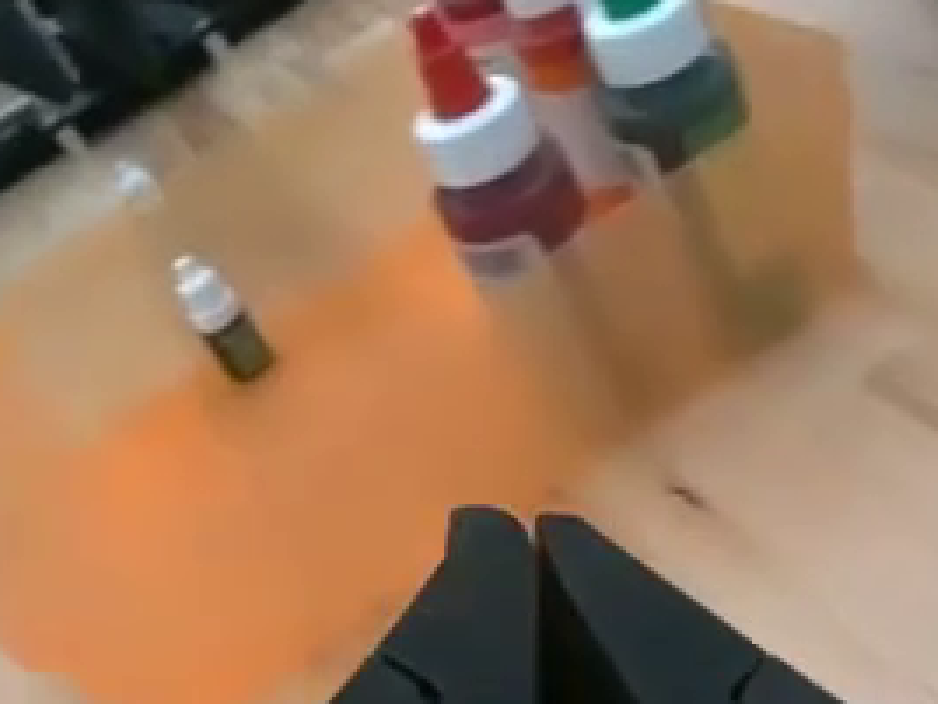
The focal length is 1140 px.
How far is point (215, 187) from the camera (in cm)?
41.1
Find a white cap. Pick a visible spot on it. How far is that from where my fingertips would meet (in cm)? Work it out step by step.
Where the fingertips would meet: pixel (530, 550), depth: about 10.9 cm
White cap: pixel (481, 141), depth: about 26.3 cm
Forward = object depth - fingertip depth = 26.3 - 10.9 = 15.4 cm
Right of the fingertips: about 0.4 cm
Down from the fingertips: about -6.8 cm
Total distance = sqrt(forward^2 + right^2 + down^2) = sqrt(15.4^2 + 0.4^2 + (-6.8)^2) = 16.8 cm
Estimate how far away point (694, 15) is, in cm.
26.6
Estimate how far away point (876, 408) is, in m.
0.277
